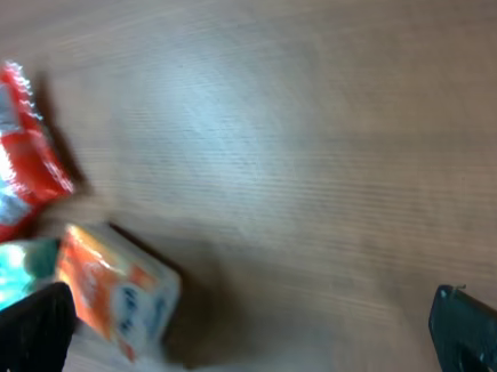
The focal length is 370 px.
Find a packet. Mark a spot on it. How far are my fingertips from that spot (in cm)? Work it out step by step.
Where the fingertips would meet: at (251, 302), depth ≈ 9.5 cm
Packet: at (125, 285), depth ≈ 20.2 cm
Forward = object depth − fingertip depth = 20.2 − 9.5 = 10.7 cm
Right of the fingertips ≈ -6.9 cm
Down from the fingertips ≈ 3.1 cm
Total distance = √(forward² + right² + down²) = √(10.7² + (-6.9)² + 3.1²) = 13.1 cm
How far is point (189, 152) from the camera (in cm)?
21.6
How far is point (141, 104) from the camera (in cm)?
23.4
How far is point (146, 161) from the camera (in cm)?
23.1
